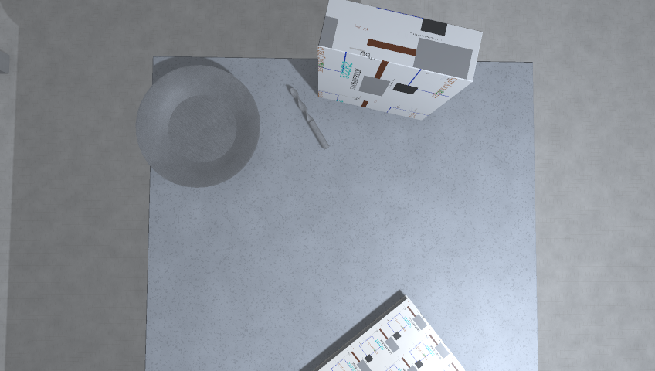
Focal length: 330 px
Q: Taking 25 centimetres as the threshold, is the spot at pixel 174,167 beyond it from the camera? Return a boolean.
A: True
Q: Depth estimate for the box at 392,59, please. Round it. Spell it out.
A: Thirty-eight centimetres.
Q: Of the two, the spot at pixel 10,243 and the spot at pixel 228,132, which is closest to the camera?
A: The spot at pixel 228,132.
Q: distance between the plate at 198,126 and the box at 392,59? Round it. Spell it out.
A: Thirty-four centimetres.
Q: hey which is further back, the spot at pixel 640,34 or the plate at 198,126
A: The spot at pixel 640,34.
